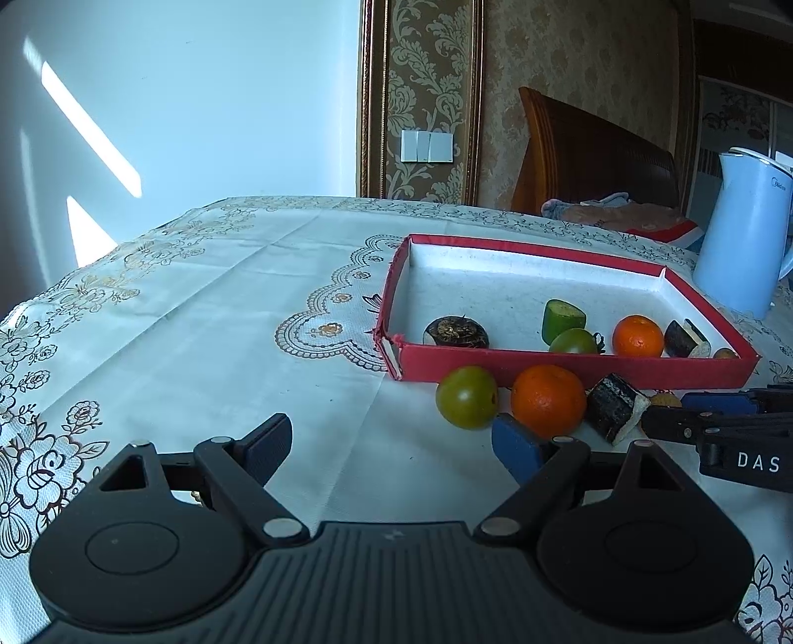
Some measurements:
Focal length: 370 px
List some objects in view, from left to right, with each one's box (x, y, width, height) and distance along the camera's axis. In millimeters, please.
- red white box: [374, 234, 386, 155]; 348 mm
- white light switch: [400, 130, 18, 32]; 909 mm
- white light switch: [428, 132, 25, 31]; 962 mm
- green tomato: [436, 366, 62, 63]; 183 mm
- wooden headboard: [511, 87, 169, 127]; 1190 mm
- green cucumber piece: [541, 299, 45, 47]; 249 mm
- green tomato: [548, 328, 56, 26]; 218 mm

